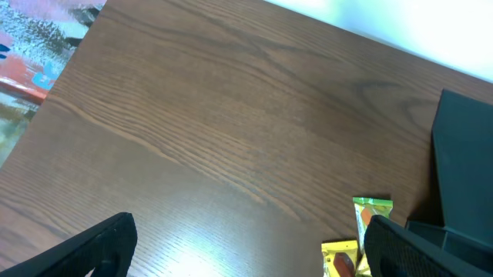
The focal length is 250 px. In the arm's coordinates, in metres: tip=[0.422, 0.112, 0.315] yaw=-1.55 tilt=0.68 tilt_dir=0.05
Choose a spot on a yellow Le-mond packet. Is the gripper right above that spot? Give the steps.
Yellow Le-mond packet: at (340, 252)
Where the gripper would land: (252, 203)
Error right in the image ≈ 0.134 m
Error up in the image ≈ -0.072 m
Image right, in the arm's axes = (cos(yaw), sin(yaw)) = (cos(-1.55), sin(-1.55)) = (0.021, -1.000)
Image up, in the arm's axes = (-sin(yaw), cos(yaw)) = (1.000, 0.021)
Move = error right · image right + error up · image up = 0.134 · (0.021, -1.000) + (-0.072) · (1.000, 0.021) = (-0.069, -0.136) m
Target = tip + move = (0.422, 0.112) + (-0.069, -0.136) = (0.353, -0.024) m
Length of the move = √((-0.069)² + (-0.136)²) = 0.153 m
Lined up (within 0.02 m)? 0.153 ≥ 0.02, so no
